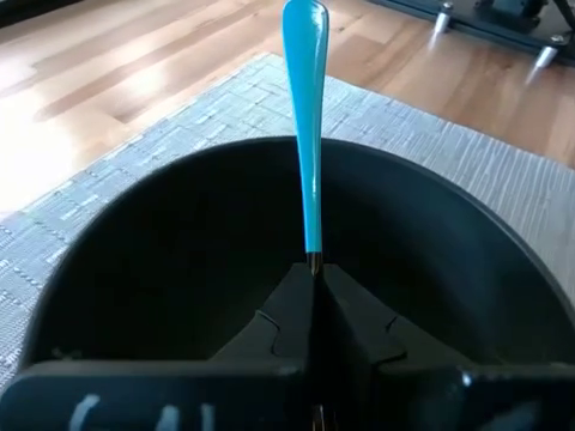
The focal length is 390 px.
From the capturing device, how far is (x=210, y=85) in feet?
1.021

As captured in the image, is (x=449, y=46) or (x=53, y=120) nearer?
(x=53, y=120)

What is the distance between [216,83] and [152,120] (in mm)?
67

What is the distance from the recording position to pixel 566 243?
231mm

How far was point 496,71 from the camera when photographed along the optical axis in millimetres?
372

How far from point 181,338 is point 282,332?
85 millimetres

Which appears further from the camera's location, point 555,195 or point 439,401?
point 555,195

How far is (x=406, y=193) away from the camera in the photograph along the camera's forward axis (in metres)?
0.155

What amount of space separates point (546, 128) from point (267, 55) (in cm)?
24.3

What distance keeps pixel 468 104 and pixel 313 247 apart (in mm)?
280

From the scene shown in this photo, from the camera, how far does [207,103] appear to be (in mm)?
294

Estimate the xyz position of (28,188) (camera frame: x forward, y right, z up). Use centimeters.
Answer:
(22.3, -15.1, 1.6)

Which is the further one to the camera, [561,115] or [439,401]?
[561,115]

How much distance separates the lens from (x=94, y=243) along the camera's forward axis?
115mm

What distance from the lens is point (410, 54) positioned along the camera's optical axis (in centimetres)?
37.7

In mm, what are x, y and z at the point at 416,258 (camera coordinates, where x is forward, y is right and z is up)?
(161, 53, -18)

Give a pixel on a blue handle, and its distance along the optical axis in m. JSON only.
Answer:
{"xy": [304, 108], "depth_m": 0.127}

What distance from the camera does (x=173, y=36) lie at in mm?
362
